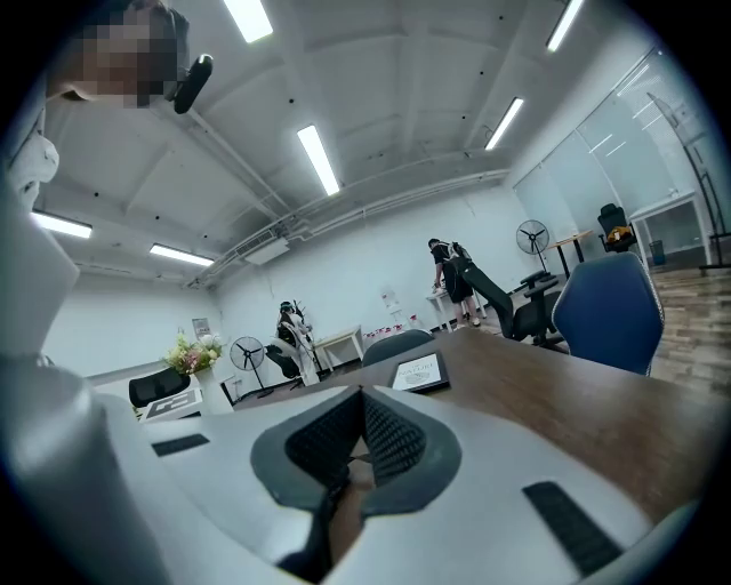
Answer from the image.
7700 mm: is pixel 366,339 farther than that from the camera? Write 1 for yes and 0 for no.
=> 0
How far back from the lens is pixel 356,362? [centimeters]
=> 340.8
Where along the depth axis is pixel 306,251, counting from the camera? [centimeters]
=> 362.7
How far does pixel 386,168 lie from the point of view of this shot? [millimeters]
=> 3315
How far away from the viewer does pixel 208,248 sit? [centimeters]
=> 278.3
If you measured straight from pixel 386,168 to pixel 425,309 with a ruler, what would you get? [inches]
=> 125.5
